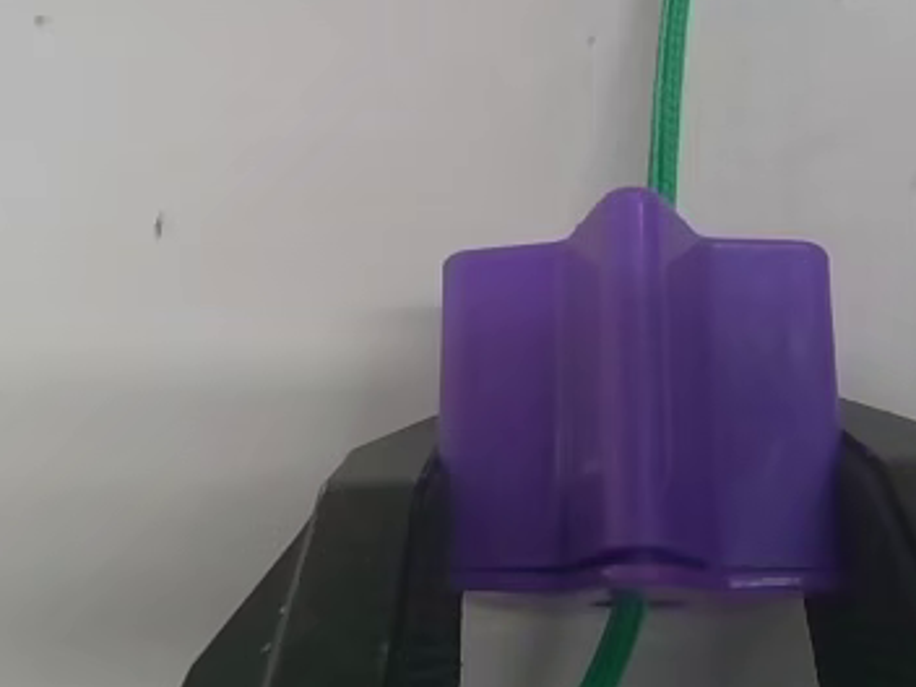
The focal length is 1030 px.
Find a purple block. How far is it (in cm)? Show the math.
Pixel: (641, 425)
Edges: (638, 191), (638, 589)
Apparent span = 589 - 191 = 398 px
Actual span ≈ 3.1 cm
Distance = focal length · actual span / apparent span = 1030 · 3.1 / 398 = 8.0 cm
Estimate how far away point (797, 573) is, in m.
0.08
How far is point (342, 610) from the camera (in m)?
0.07
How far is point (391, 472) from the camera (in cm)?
7.9
